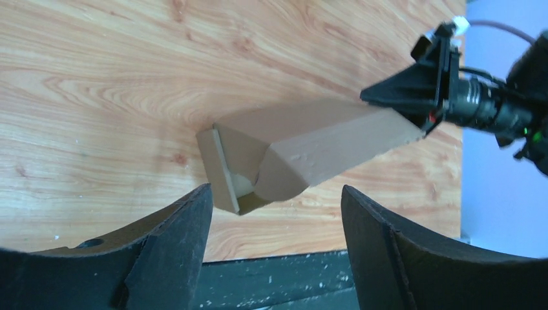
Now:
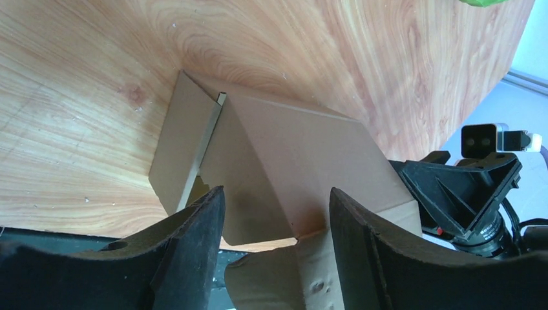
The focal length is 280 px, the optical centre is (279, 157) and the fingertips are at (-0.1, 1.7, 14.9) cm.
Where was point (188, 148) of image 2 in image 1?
[218, 166]
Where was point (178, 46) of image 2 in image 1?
[186, 123]
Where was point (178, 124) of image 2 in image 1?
[207, 159]
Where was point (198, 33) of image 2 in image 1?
[193, 111]
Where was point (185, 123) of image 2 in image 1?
[210, 156]
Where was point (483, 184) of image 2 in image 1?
[428, 68]
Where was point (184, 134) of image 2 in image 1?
[212, 161]
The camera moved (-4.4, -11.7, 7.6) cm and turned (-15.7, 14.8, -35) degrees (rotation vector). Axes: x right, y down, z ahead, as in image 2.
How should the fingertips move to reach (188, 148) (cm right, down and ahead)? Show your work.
Same point in image 1: (218, 166)
Lens distortion: small
With the camera's turn undone = (218, 166) rotated by (15.7, -14.8, 35) degrees = (167, 23)
Shift in y = 23 - 148 = -125 px
Pixels from centre = 23 - 157 = -134 px
Depth = (focal length * move down - pixels from centre * move ahead) / shift = (280 * (-11.7) - (-134) * 7.6) / (-125) = (-3276 - (-1018.4)) / (-125) = -2257.6 / (-125) = 18.1 cm
Right of the camera = (x - centre x) * depth / focal length = (188 - 279) * 18.1 / 280 = -5.9 cm
Down from the camera = (y - centre y) * depth / focal length = (148 - 157) * 18.1 / 280 = -0.6 cm
From the fingertips = (right, down, depth) - fingertips = (-5.9, -0.6, 18.1) - (-0.1, 1.7, 14.9) = (-5.8, -2.3, 3.2) cm
Would the fingertips close on that exact spot? no
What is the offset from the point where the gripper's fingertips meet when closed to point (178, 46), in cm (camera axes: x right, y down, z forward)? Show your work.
Same point in image 1: (186, 123)
Lens distortion: small
With the camera's turn undone = (186, 123) rotated by (15.7, -14.8, 35) degrees = (159, -50)
Shift in y = -50 - 46 = -96 px
Pixels from centre = -50 - 157 = -207 px
Depth = (focal length * move down - pixels from centre * move ahead) / shift = (280 * (-11.7) - (-207) * 7.6) / (-96) = (-3276 - (-1573.2)) / (-96) = -1702.8 / (-96) = 17.7 cm
Right of the camera ≈ -6.5 cm
Down from the camera ≈ -7.2 cm
From the fingertips = (right, down, depth) - fingertips = (-6.5, -7.2, 17.7) - (-0.1, 1.7, 14.9) = (-6.4, -8.9, 2.8) cm
Would the fingertips close on that exact spot? no
